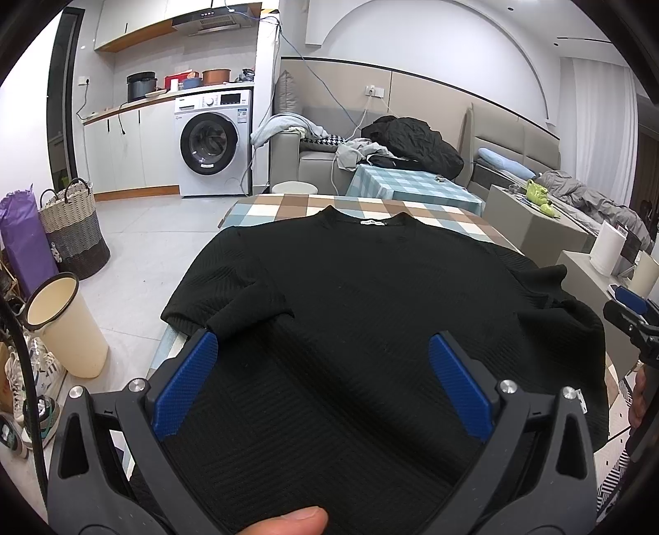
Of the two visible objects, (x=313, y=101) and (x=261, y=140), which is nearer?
(x=261, y=140)

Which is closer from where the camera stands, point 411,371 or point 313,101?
point 411,371

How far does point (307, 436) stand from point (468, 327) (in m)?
0.260

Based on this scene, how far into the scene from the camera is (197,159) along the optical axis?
82.09 inches

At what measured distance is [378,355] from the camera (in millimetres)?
268

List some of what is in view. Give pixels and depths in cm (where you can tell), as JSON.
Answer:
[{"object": "cream waste bin", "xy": [66, 325]}, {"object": "checked tablecloth", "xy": [288, 206], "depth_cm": 66.9}, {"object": "woven basket", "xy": [73, 230]}]

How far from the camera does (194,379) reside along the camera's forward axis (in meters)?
0.090

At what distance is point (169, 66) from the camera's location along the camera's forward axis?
2032 millimetres

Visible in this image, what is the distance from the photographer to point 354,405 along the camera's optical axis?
215 mm

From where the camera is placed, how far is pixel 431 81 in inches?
92.61

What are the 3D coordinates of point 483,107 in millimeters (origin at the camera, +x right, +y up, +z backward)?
(2141, 2034, -2415)

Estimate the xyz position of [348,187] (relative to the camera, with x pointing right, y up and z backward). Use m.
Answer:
(0.225, 0.600, -1.989)

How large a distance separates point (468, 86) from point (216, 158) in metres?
3.176

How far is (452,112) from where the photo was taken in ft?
8.297

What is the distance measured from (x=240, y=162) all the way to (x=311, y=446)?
238.6cm

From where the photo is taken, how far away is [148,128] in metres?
2.007

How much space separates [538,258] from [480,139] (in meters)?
2.612

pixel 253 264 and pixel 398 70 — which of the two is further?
pixel 398 70
